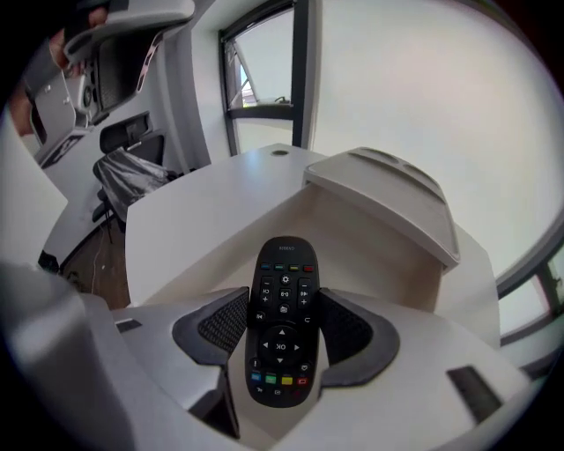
Query: Looking at this photo, what's the depth of the remote? Use a full sentence. (Use unknown if it's out of view.)
Result: Relative to the camera, the remote sits at a depth of 8.9 centimetres.
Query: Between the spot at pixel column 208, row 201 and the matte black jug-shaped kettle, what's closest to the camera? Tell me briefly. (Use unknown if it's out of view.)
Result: unknown
Query: What's the depth to the spot at pixel column 222, row 137? Use a full sentence.
Result: The depth at the spot at pixel column 222, row 137 is 116.2 centimetres.
Query: Checking: how far is the spot at pixel column 222, row 129 from my camera right now? Use a full sentence.
Result: Judging by eye, the spot at pixel column 222, row 129 is 111.2 centimetres from the camera.
